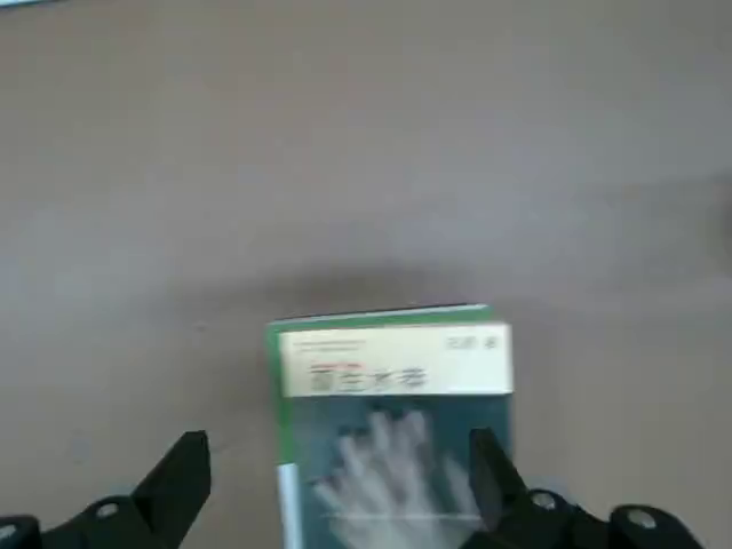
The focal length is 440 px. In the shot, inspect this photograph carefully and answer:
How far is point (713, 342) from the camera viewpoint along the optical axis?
36.4 cm

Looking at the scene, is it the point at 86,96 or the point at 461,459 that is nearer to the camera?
the point at 461,459

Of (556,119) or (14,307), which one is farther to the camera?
(14,307)

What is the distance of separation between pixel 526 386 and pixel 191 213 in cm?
32.9

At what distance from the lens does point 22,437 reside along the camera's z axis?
0.413 meters

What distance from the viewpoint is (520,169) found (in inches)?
14.56

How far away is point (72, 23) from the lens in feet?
1.291

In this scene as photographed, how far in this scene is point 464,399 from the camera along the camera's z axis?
322 millimetres

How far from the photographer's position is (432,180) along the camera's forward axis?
14.79 inches

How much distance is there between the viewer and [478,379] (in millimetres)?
319

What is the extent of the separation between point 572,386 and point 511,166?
0.634ft

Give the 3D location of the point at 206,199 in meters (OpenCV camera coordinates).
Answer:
(-0.142, -0.068, 0.391)

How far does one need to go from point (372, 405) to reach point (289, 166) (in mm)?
212

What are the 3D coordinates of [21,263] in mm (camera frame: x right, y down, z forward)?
(-320, -12, 406)

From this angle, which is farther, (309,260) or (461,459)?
(309,260)

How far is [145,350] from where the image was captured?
1.313 ft

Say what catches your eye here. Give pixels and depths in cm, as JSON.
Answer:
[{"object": "book", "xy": [395, 423], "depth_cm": 33.2}]

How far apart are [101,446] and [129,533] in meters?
0.394
